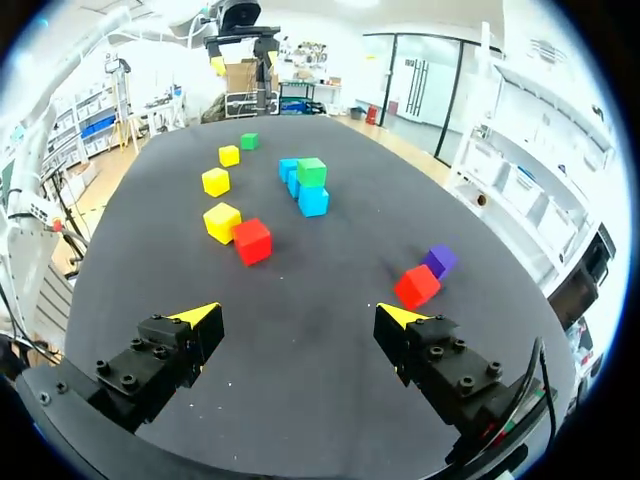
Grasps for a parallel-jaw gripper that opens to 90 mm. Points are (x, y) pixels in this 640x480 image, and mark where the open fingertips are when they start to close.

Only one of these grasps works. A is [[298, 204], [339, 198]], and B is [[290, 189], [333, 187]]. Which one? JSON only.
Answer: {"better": "B", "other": "misses"}

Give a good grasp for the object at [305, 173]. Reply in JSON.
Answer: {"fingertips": [[291, 189], [330, 185]]}

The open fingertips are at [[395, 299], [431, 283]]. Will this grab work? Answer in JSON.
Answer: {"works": true}

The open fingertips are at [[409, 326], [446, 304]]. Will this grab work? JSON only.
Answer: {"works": false, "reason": "misses"}

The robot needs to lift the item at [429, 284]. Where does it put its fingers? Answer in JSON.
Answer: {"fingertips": [[393, 264], [435, 322]]}

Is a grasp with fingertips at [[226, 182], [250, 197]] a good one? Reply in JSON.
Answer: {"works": false, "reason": "finger_hits_object"}

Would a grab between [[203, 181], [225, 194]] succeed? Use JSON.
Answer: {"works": true}

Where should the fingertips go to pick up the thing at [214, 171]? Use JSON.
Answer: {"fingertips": [[196, 194], [233, 177]]}

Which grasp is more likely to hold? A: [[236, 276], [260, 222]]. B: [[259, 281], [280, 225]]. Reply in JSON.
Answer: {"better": "A", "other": "slips"}

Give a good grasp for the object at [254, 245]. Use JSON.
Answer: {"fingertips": [[228, 256], [275, 237]]}

